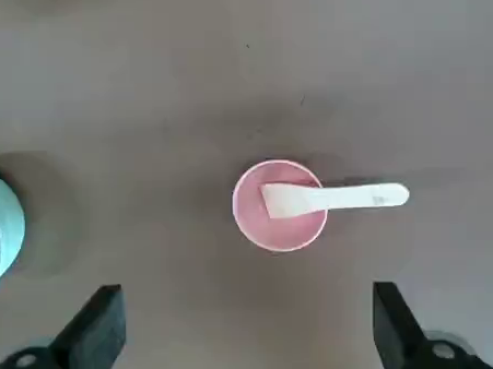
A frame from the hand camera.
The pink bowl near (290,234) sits 16.0 inches from the gripper's fingertips.
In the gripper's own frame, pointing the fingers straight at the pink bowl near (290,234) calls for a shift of 1.0 inches to the right and 4.6 inches down.
